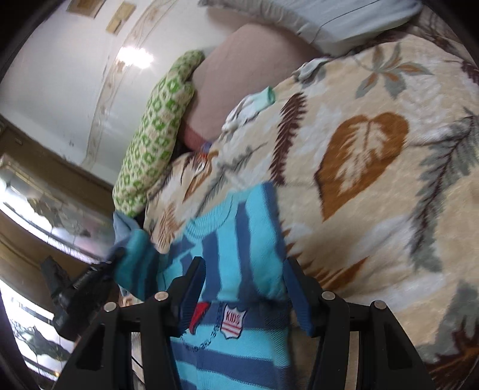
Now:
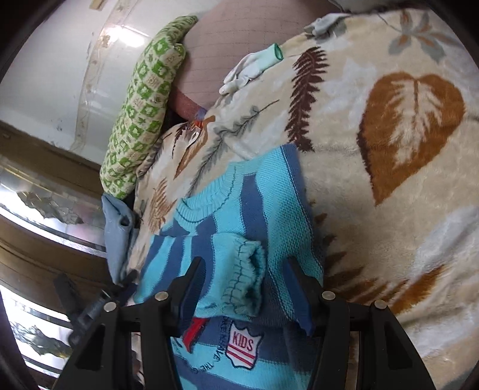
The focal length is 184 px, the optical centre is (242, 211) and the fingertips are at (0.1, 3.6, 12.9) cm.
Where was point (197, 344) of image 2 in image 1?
[199, 326]
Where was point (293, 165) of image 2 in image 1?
[270, 196]
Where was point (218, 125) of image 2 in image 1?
[220, 161]
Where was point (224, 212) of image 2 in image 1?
[224, 229]
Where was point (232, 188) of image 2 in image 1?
[229, 212]
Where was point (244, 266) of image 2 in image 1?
[236, 267]
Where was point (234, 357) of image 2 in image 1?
[226, 331]
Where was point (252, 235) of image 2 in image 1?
[241, 244]
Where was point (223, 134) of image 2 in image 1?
[224, 169]
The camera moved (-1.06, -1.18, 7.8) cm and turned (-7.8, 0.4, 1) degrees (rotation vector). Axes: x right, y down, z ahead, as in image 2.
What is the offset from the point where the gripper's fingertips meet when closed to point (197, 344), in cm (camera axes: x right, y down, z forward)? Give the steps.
Match in image 1: (199, 326)
Lens distortion: too large to triangulate
Estimated depth: about 15.2 cm
Right of the camera: about -4.8 cm
Down from the camera: about 14.0 cm
From the fingertips = (right, down, depth) - fingertips = (-4.8, 14.0, 15.2) - (0.1, 3.6, 12.9) = (-4.9, 10.4, 2.3) cm
Between the fingers? no
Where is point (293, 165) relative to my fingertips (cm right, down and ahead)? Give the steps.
Match in image 1: (270, 196)
Lens distortion: too large to triangulate
Estimated depth: about 14.7 cm
Right of the camera: about 4.3 cm
Down from the camera: about -3.8 cm
From the fingertips = (right, down, depth) - fingertips = (4.3, -3.8, 14.7) - (0.1, 3.6, 12.9) = (4.2, -7.4, 1.8) cm
Between the fingers? no
